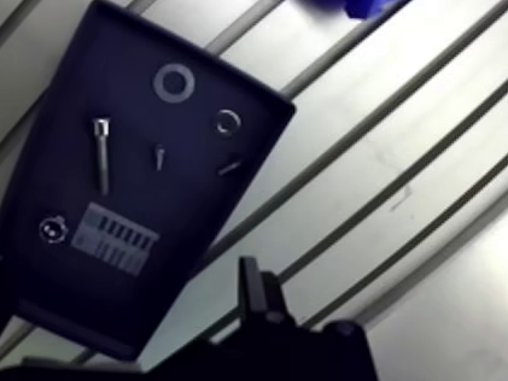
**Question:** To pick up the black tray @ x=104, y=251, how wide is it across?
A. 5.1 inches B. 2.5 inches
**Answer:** A

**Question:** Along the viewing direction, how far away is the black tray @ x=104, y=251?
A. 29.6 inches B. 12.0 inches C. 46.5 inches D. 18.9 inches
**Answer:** B

